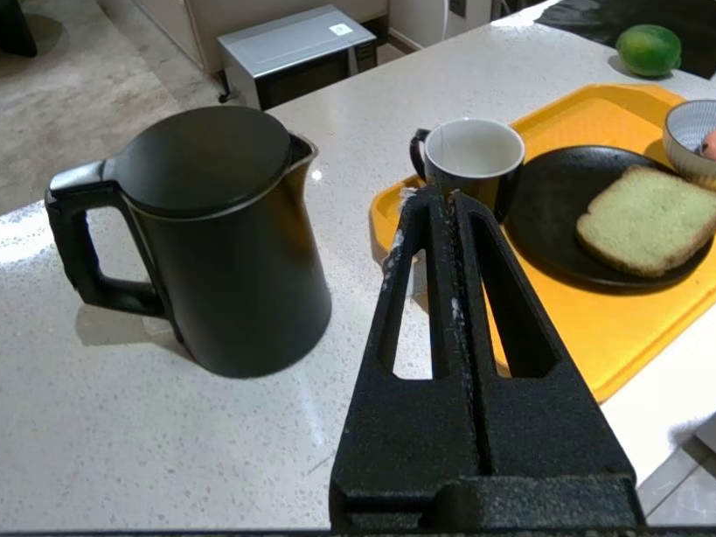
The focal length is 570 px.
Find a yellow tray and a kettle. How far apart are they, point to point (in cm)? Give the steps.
Yellow tray: at (615, 328), depth ≈ 49.9 cm
Kettle: at (200, 181), depth ≈ 35.9 cm
Gap in the image plane ≈ 34.2 cm
Depth gap = 49.9 - 35.9 = 14.0 cm
Total distance = sqrt(gap in the image plane^2 + depth gap^2) = sqrt(34.2^2 + 14.0^2) = 37.0 cm
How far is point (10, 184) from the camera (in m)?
2.029
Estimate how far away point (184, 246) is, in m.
0.362
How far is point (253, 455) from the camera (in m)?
0.434
